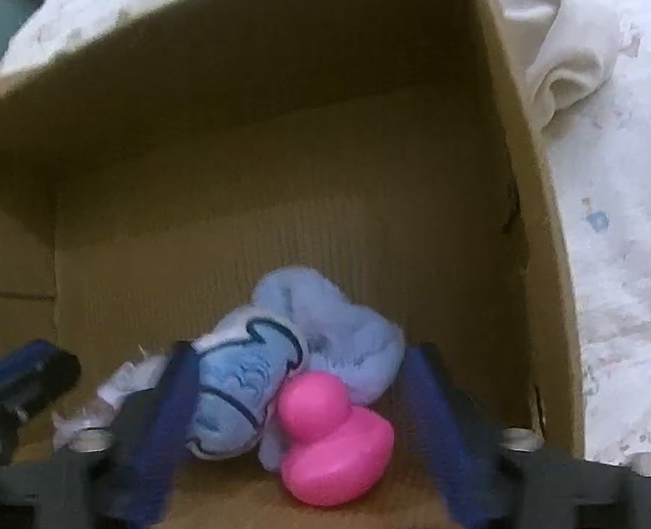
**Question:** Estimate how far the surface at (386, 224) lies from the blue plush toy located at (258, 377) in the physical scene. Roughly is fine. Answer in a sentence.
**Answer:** The distance is about 9 cm.

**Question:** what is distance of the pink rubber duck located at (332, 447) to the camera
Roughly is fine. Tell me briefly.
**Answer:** Roughly 15 cm from the viewpoint.

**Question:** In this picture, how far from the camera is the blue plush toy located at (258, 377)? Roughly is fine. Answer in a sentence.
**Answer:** I'd say 16 cm.

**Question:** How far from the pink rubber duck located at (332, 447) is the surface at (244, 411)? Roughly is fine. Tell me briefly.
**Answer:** Looks like 3 cm.

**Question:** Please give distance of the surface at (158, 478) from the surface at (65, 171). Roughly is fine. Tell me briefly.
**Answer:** 24 cm

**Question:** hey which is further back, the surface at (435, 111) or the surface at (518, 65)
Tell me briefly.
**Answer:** the surface at (435, 111)

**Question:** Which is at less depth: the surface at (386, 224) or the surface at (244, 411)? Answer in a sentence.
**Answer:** That would be the surface at (244, 411).

